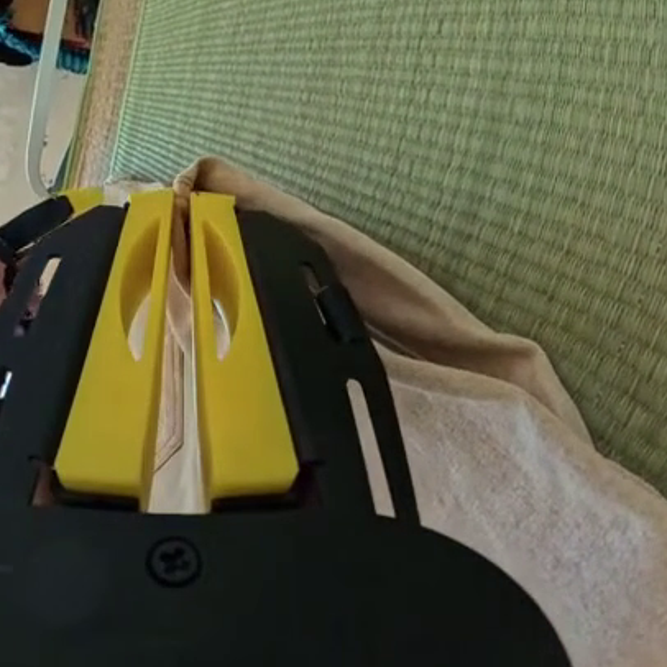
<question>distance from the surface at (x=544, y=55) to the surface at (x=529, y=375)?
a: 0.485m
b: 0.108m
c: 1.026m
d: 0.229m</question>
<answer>b</answer>
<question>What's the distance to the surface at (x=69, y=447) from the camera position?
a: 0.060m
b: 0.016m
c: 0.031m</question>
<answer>a</answer>
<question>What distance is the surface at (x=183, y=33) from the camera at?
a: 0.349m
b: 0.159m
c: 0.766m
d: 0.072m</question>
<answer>a</answer>
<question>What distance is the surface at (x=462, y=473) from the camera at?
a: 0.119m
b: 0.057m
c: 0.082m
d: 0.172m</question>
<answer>d</answer>
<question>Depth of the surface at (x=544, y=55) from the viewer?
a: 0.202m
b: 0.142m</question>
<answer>b</answer>
